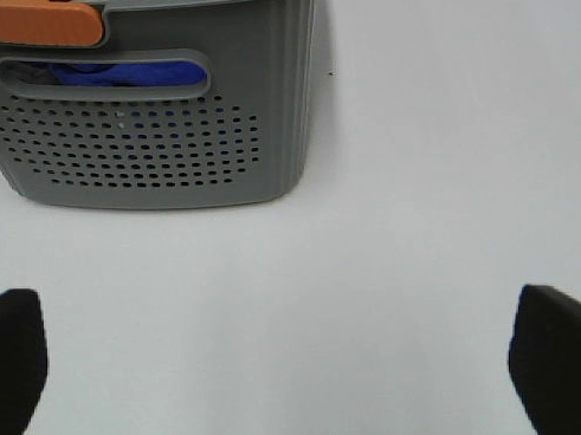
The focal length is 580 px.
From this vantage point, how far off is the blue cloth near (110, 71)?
0.357 meters

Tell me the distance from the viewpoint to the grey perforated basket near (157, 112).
0.364 meters

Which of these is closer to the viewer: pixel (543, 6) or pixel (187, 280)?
pixel (187, 280)

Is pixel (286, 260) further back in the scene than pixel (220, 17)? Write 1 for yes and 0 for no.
1

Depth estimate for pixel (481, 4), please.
0.627 meters

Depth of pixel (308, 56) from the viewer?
0.369 meters

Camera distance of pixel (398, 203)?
0.464 meters

